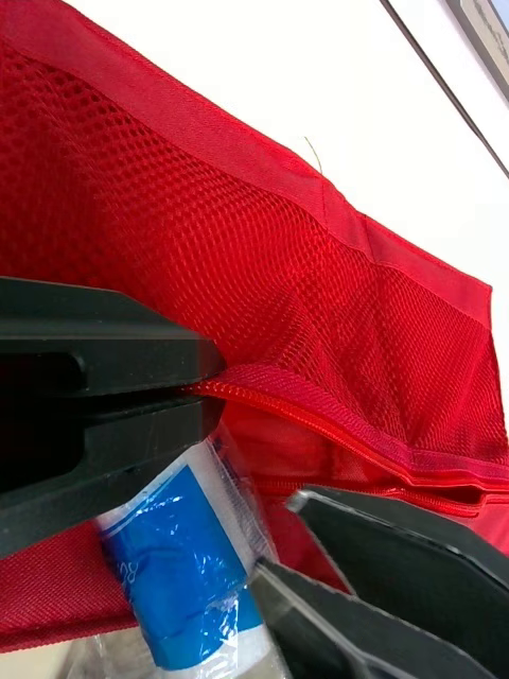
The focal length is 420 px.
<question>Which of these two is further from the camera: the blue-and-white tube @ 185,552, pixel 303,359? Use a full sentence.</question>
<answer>Measured from the camera, the farther of the blue-and-white tube @ 185,552 and pixel 303,359 is pixel 303,359.</answer>
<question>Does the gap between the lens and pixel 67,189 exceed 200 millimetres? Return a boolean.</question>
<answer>False</answer>
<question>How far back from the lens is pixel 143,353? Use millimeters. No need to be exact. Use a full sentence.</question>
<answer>In camera coordinates, pixel 143,353 has a depth of 62 millimetres.</answer>
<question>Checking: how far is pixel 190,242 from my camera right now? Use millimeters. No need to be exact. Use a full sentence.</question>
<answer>The depth of pixel 190,242 is 106 millimetres.</answer>
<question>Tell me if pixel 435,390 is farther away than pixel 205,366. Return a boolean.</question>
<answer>True</answer>
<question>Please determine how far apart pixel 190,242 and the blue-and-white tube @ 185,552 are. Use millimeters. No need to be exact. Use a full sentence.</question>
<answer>The segment joining pixel 190,242 and the blue-and-white tube @ 185,552 has a length of 73 millimetres.</answer>
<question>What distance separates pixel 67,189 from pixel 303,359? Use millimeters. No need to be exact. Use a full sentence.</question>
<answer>The distance from pixel 67,189 to pixel 303,359 is 72 millimetres.</answer>
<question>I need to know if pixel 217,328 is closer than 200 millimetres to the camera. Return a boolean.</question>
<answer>True</answer>
